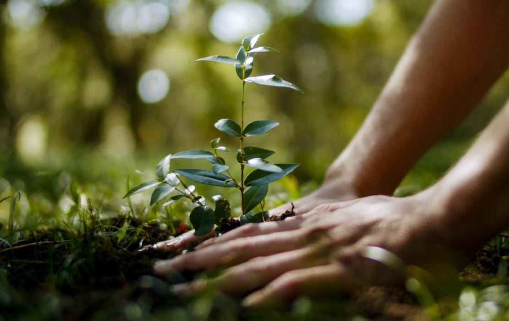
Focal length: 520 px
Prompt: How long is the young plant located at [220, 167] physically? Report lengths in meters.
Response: 0.136 m.

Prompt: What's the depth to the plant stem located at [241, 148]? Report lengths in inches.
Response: 13.9 in.

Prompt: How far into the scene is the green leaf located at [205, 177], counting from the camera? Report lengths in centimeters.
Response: 35.4 cm.

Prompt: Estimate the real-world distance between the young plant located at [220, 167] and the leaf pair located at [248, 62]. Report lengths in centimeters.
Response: 7.2 cm.

